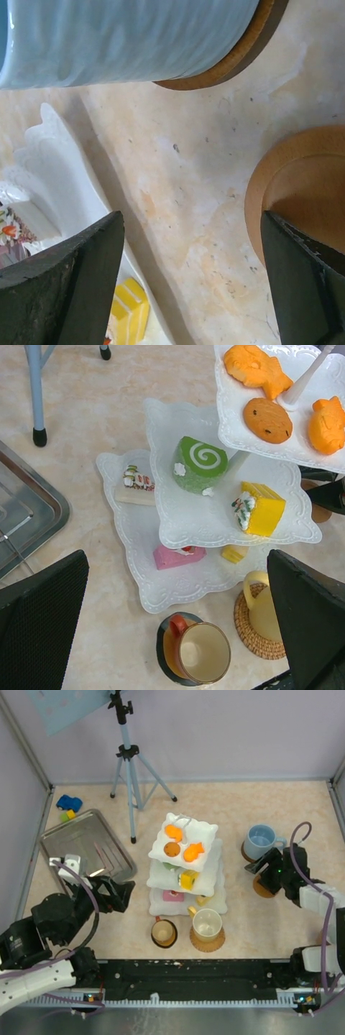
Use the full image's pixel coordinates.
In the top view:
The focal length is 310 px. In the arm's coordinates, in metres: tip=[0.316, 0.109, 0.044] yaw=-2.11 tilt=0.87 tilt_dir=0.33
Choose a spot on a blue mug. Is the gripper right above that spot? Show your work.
Blue mug: pixel (98, 36)
Spot straight below the gripper: (231, 198)
Gap right in the picture ≈ 0.010 m, after correcting for the viewing angle (in raw pixels, the point is left of the landing spot)
Gap up in the picture ≈ 0.076 m
Picture right, in the arm's axes = (cos(yaw), sin(yaw)) = (cos(-2.11), sin(-2.11)) = (-0.513, -0.858)
Picture up, in the arm's axes = (-sin(yaw), cos(yaw)) = (0.858, -0.513)
Move = gap right · picture right + gap up · picture up = 0.010 · (-0.513, -0.858) + 0.076 · (0.858, -0.513) = (0.060, -0.048) m
New position = tip + move = (0.316, 0.109) + (0.060, -0.048) = (0.376, 0.061) m
Distance to move = √(0.060² + (-0.048)²) = 0.077 m
Lined up (within 0.02 m)? 0.077 ≥ 0.02, so no
